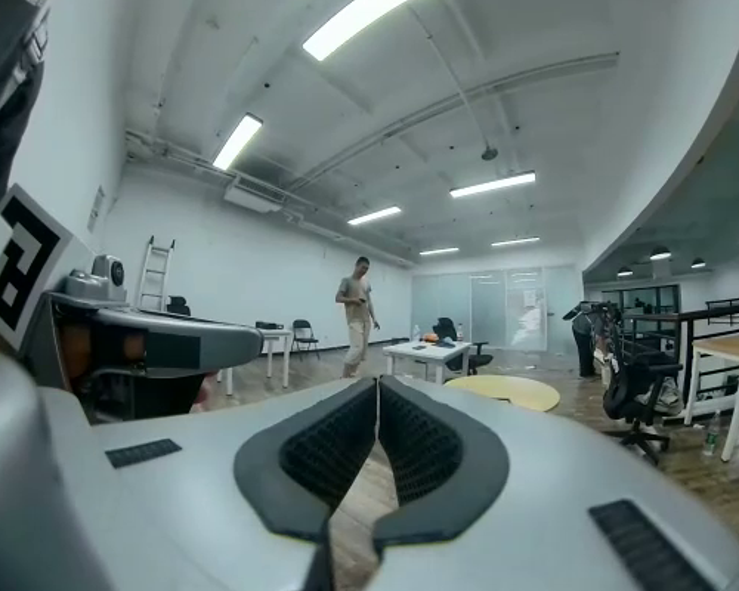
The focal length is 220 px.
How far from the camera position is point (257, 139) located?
2.669 m

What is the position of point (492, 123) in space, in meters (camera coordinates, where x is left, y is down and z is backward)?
(-1.733, -2.378, -2.319)

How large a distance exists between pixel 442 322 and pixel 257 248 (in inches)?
147.75

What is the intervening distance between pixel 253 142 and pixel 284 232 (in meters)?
2.127

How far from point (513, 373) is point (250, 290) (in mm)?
5224

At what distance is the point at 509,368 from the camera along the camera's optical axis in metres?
3.967

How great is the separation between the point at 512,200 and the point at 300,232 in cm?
509.9

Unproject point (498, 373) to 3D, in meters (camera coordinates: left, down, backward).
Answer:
(-2.382, 1.502, -3.757)

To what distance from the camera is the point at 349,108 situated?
2179mm

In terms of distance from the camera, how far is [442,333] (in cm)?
337.9

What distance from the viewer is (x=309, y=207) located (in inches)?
183.03

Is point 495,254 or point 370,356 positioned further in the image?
point 495,254

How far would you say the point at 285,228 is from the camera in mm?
4666

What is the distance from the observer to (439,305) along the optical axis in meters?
7.343

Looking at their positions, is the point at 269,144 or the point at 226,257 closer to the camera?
the point at 269,144

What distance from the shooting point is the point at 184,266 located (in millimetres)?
3198

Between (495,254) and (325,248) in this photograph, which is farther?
(495,254)

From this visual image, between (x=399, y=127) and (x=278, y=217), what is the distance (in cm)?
321.4

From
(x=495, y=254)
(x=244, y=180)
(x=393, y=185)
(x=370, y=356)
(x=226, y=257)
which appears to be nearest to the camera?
(x=244, y=180)

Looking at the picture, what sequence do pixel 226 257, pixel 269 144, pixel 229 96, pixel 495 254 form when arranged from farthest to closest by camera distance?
pixel 495 254
pixel 226 257
pixel 269 144
pixel 229 96

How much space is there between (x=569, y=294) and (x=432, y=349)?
18.251 ft

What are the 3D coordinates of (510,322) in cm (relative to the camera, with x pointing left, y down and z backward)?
(-407.7, 88.0, -584.5)

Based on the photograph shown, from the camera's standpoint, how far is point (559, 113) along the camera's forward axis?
5.920 ft
